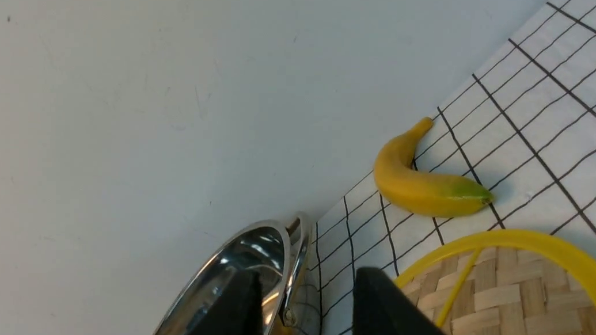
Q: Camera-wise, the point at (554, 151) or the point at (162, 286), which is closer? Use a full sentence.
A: Of the point at (162, 286) and the point at (554, 151), the one nearer the lens is the point at (554, 151).
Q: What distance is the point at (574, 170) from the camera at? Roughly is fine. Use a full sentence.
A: The point at (574, 170) sits 14 inches from the camera.
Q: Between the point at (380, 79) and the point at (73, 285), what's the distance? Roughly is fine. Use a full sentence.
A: The Euclidean distance from the point at (380, 79) to the point at (73, 285) measures 18 inches.
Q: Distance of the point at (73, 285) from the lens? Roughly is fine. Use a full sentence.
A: The depth of the point at (73, 285) is 26 inches.
